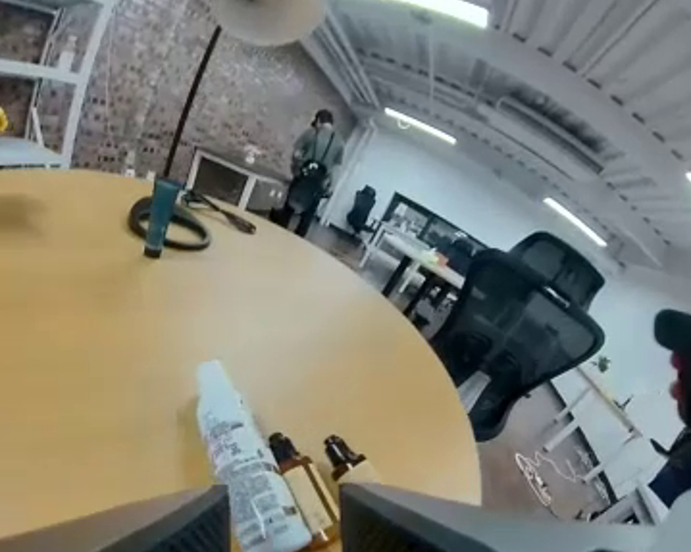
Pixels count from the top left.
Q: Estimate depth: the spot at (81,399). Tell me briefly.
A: Close to 13.5 cm.
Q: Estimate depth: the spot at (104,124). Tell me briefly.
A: Close to 168.5 cm.
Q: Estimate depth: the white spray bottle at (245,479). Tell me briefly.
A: Close to 12.7 cm.
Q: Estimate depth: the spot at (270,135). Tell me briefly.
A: Close to 379.1 cm.
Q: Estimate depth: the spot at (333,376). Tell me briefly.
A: Close to 32.7 cm.
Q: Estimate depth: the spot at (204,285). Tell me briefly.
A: Close to 35.8 cm.
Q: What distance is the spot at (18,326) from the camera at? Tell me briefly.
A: Estimated at 14.5 cm.
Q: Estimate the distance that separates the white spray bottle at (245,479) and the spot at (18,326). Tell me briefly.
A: Roughly 23.2 cm.
